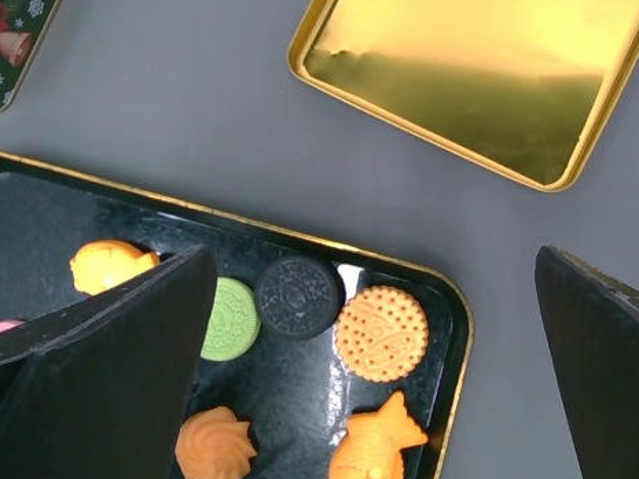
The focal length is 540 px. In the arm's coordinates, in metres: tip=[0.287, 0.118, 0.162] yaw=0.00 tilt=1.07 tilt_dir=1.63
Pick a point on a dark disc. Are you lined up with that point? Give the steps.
Dark disc: at (300, 297)
Going straight down, the gripper lands at: (405, 274)
Error right in the image ≈ -0.056 m
Error up in the image ≈ -0.012 m
Image right, in the arm's axes = (cos(yaw), sin(yaw)) = (cos(0.00), sin(0.00)) = (1.000, 0.000)
Image up, in the arm's axes = (-sin(yaw), cos(yaw)) = (0.000, 1.000)
Move = error right × image right + error up × image up = -0.056 × (1.000, 0.000) + (-0.012) × (0.000, 1.000) = (-0.056, -0.012) m
Goal = tip + move = (0.287, 0.118) + (-0.056, -0.012) = (0.231, 0.106) m
Length of the move = √((-0.056)² + (-0.012)²) = 0.057 m
Lined up (within 0.02 m)? 0.057 ≥ 0.02, so no
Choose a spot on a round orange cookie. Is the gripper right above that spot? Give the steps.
Round orange cookie: at (382, 324)
Going straight down, the gripper lands at: (405, 274)
Error right in the image ≈ -0.013 m
Error up in the image ≈ -0.026 m
Image right, in the arm's axes = (cos(yaw), sin(yaw)) = (cos(0.00), sin(0.00)) = (1.000, 0.000)
Image up, in the arm's axes = (-sin(yaw), cos(yaw)) = (0.000, 1.000)
Move = error right × image right + error up × image up = -0.013 × (1.000, 0.000) + (-0.026) × (0.000, 1.000) = (-0.013, -0.026) m
Goal = tip + move = (0.287, 0.118) + (-0.013, -0.026) = (0.274, 0.092) m
Length of the move = √((-0.013)² + (-0.026)²) = 0.029 m
Lined up (within 0.02 m)? 0.029 ≥ 0.02, so no
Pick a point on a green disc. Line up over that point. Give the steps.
Green disc: at (232, 325)
Going straight down, the gripper lands at: (405, 274)
Error right in the image ≈ -0.093 m
Error up in the image ≈ -0.028 m
Image right, in the arm's axes = (cos(yaw), sin(yaw)) = (cos(0.00), sin(0.00)) = (1.000, 0.000)
Image up, in the arm's axes = (-sin(yaw), cos(yaw)) = (0.000, 1.000)
Move = error right × image right + error up × image up = -0.093 × (1.000, 0.000) + (-0.028) × (0.000, 1.000) = (-0.093, -0.028) m
Goal = tip + move = (0.287, 0.118) + (-0.093, -0.028) = (0.194, 0.090) m
Length of the move = √((-0.093)² + (-0.028)²) = 0.097 m
Lined up to begin with (within 0.02 m)? 0.097 ≥ 0.02, so no
